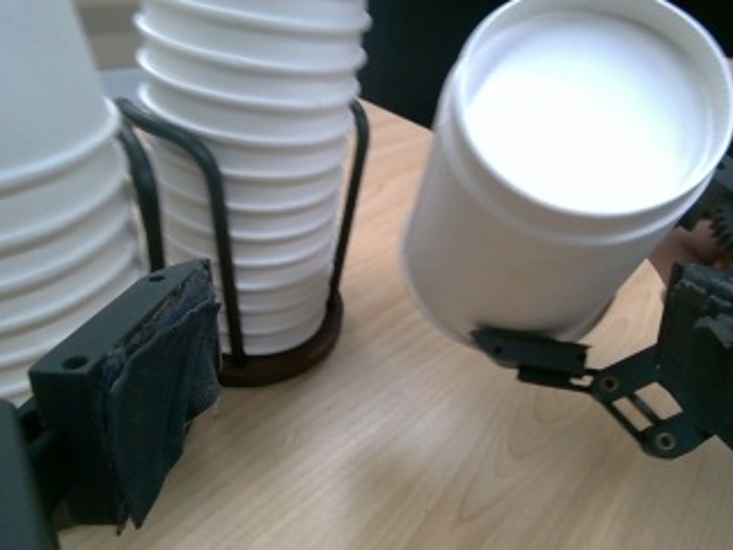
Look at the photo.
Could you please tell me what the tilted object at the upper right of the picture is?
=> A white cylindrical cup or container
For the log: distance between the cup located at x=578, y=173 and the point at x=566, y=296?
=> 1.6 inches
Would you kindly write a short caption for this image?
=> A robotic gripper works near stacked white cups on a table.
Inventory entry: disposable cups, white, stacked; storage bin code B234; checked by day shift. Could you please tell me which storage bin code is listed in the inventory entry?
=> The listed storage bin code is B234.
Which one is more distant from the lens: the point at x=259, y=170 or the cup located at x=578, y=173?
=> the point at x=259, y=170
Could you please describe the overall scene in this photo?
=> Stacks of white cups stand on the left of a light wooden surface, with at least one stack held in a dark wire holder. On the right, a white cylindrical container is tilted in the air beside a dark gripper finger. Another dark gripper part, covered with worn, dark material, is at the lower left.
